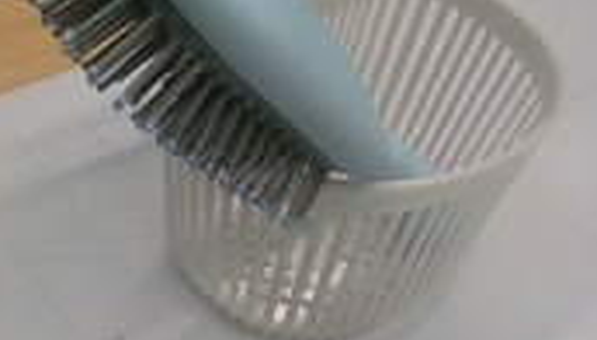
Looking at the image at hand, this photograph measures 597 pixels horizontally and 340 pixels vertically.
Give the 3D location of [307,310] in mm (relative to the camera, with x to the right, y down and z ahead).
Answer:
(3, 48, 257)

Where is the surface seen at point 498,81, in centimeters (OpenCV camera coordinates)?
(7.5, -3.3, 29.4)

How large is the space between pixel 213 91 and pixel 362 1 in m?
0.153

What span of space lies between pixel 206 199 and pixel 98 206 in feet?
0.278

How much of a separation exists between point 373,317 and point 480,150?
0.083 meters

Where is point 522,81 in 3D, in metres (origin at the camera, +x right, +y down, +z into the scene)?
(0.082, -0.032, 0.286)

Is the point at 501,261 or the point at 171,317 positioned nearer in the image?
the point at 171,317

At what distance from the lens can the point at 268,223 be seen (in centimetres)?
23.0

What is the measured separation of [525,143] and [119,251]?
156 mm

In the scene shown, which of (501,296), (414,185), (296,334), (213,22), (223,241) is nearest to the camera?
(213,22)

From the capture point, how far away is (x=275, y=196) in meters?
0.178

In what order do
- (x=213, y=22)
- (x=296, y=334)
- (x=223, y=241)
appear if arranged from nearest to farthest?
1. (x=213, y=22)
2. (x=223, y=241)
3. (x=296, y=334)

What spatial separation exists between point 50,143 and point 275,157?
0.182m

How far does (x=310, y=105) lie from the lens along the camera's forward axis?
0.156m

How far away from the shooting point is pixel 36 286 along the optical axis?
0.273 m

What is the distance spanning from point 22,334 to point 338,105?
0.157 metres

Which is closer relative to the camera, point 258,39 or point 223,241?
point 258,39

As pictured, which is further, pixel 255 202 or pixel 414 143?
pixel 414 143

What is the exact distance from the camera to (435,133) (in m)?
0.328

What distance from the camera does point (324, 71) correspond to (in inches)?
6.18

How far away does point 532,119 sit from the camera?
0.273 meters

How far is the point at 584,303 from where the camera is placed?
320 millimetres

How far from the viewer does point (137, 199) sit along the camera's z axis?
0.311 m
